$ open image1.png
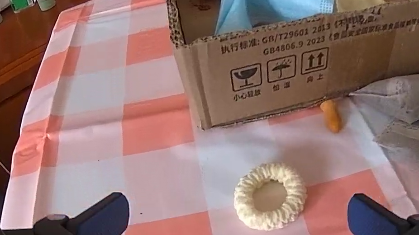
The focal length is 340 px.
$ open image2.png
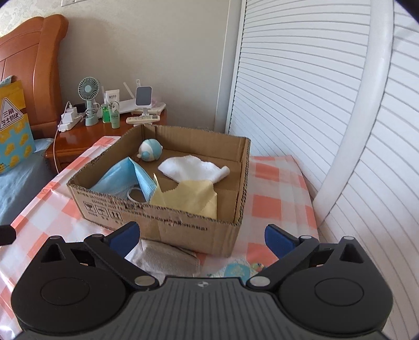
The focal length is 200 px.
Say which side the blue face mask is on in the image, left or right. left
